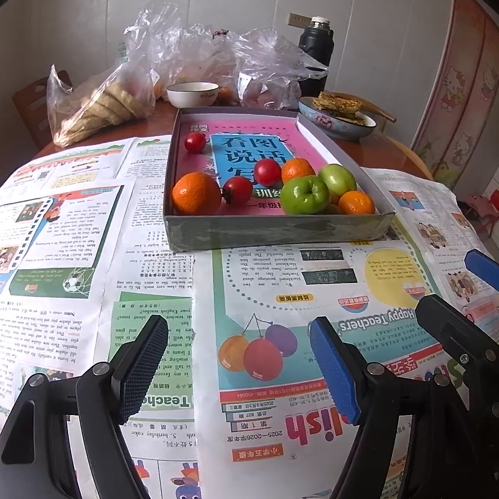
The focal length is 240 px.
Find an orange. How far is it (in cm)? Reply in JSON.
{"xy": [196, 194], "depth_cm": 18.9}
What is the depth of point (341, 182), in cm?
23.4
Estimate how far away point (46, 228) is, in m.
0.209
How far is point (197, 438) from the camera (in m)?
0.113
